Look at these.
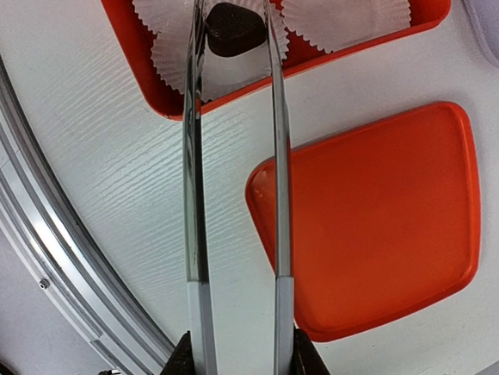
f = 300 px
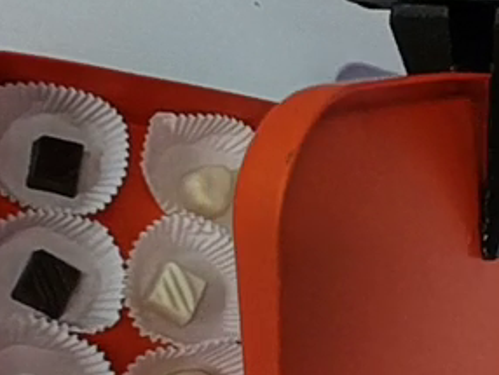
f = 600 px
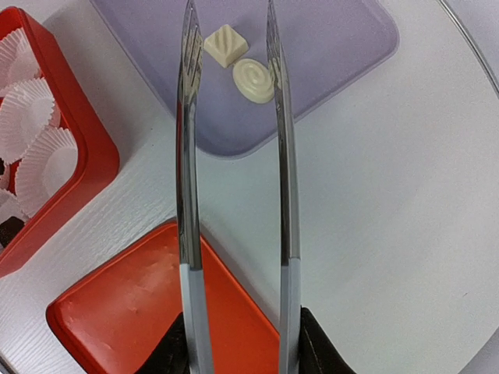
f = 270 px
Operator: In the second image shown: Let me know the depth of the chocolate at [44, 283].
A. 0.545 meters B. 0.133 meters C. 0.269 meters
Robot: C.
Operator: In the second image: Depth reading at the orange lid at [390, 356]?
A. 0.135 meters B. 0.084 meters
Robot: A.
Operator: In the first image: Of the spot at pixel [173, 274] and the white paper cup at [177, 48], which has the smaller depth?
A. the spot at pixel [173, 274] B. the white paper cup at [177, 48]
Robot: B.
